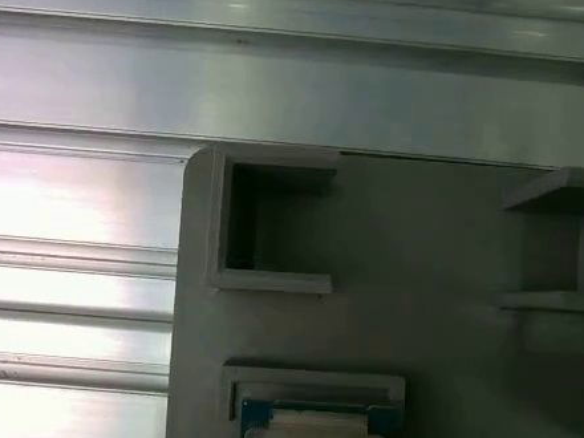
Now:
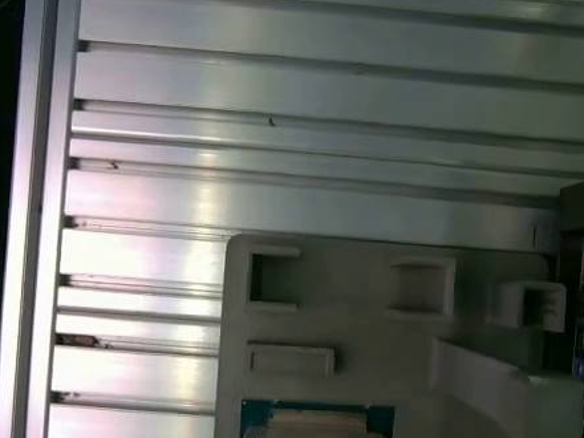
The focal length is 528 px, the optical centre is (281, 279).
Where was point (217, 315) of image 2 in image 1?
[165, 308]
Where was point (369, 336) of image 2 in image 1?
[467, 346]
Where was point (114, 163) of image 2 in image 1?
out of view
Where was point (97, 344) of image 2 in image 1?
out of view
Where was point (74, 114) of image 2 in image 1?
out of view
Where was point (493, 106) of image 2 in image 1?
out of view
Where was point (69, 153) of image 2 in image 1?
out of view
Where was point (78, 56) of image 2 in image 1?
out of view
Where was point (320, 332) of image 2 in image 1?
[371, 339]
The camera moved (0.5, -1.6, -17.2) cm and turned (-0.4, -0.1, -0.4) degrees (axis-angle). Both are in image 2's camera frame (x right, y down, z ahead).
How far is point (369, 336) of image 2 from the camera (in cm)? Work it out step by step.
Same point in image 1: (467, 346)
Lens distortion: small
Corrected for the turn = (467, 346) rotated by (0.4, 0.1, 0.4) degrees = (467, 344)
Disparity in x = 467 - 369 = 98 px
Pixels from centre = 467 - 281 = 186 px
Depth = (focal length × move right - pixels from centre × move ahead) / disparity = (528 × 0.5 - 186 × (-17.2)) / 98 = (264 - (-3199.2)) / 98 = 3463.2 / 98 = 35.3 cm
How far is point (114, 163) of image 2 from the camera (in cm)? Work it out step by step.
Same point in image 1: out of view, so can't triangulate
Depth by eye ≈ 35.9 cm
